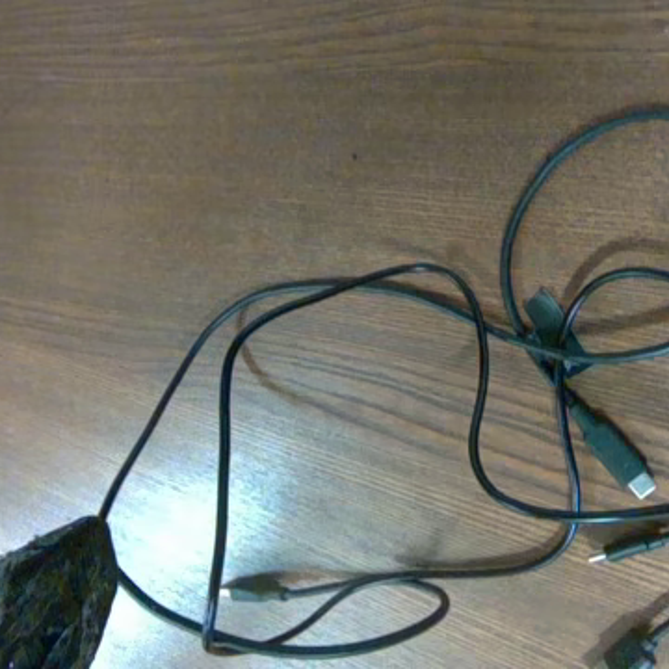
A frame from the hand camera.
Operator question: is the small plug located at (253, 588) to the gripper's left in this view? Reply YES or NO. YES.
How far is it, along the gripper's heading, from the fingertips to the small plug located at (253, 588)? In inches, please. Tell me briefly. About 6.6in.
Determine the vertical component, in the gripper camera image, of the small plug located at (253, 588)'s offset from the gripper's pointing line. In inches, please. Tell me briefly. Target offset 7.5in down.
